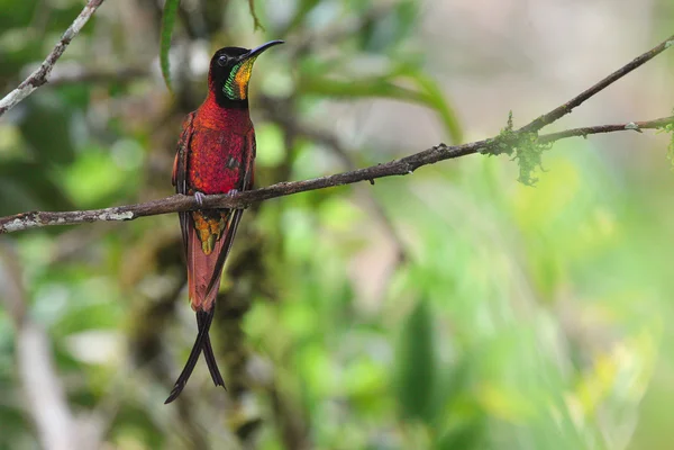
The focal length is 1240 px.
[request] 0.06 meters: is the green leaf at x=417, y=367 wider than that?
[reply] No
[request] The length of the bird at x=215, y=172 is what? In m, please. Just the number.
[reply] 0.159
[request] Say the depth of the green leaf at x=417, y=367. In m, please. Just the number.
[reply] 0.991
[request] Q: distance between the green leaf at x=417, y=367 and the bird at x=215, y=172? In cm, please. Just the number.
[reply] 45.4
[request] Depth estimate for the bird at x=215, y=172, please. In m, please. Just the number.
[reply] 0.576
